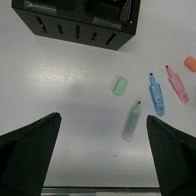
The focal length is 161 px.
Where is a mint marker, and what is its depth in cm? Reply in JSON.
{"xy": [131, 121], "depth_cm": 40.4}
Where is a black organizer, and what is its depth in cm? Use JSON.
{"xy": [76, 28], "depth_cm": 27.4}
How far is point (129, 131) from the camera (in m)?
0.41
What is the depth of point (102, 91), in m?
0.39
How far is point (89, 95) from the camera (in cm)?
38.4
